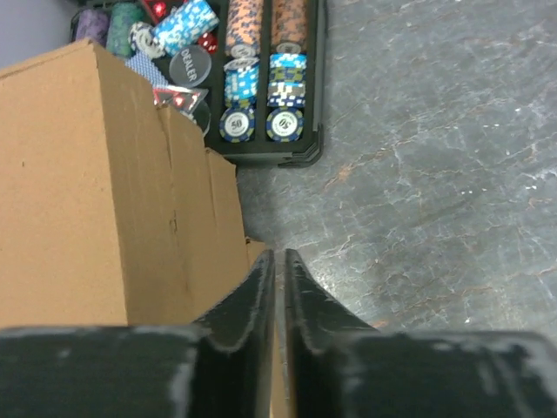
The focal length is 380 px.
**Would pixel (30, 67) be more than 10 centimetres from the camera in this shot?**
yes

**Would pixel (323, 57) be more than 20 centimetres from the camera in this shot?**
yes

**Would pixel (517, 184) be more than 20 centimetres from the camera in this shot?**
yes

